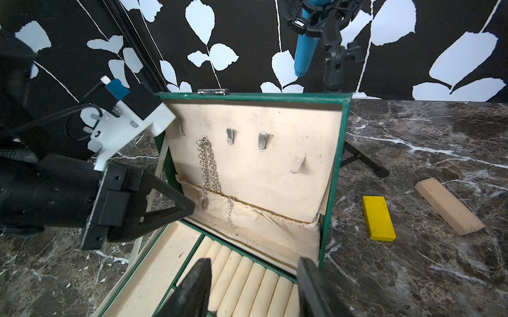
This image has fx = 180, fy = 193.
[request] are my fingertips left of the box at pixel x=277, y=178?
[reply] yes
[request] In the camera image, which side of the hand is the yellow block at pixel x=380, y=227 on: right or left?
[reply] right
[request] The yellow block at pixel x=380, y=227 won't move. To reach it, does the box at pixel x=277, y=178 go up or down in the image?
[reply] down
